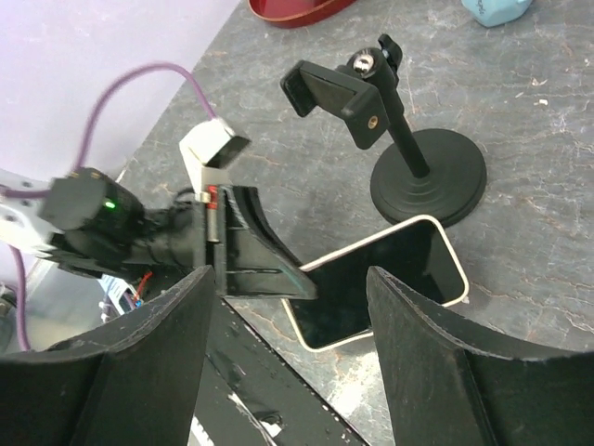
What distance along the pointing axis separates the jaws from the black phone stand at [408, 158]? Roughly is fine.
7 in
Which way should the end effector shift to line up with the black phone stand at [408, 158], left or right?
right
